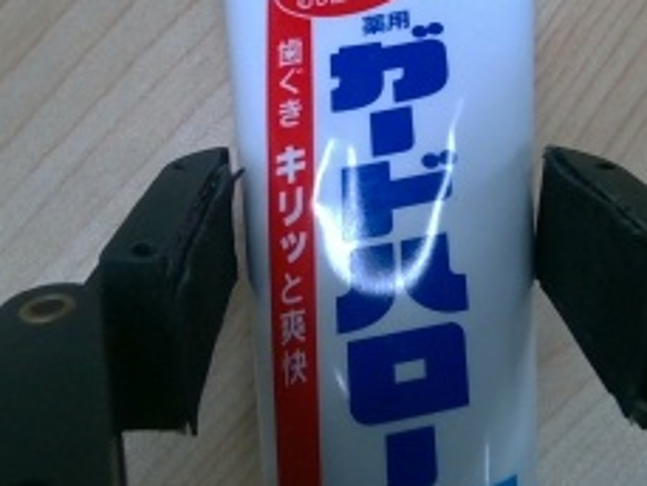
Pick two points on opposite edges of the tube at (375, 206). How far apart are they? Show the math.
True span ≈ 4.1 cm
Endpoints: (244, 206), (532, 206)
Apparent span = 532 − 244 = 288 px
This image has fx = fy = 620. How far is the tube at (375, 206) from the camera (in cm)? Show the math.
Depth = focal length × true span / apparent span = 620 × 4.1 / 288 = 8.8 cm
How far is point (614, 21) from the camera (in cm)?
12.1
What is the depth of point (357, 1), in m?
0.104
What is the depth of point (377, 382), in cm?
8.8
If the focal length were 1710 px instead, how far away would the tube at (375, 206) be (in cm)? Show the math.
Depth = focal length × true span / apparent span = 1710 × 4.1 / 288 = 24.3 cm
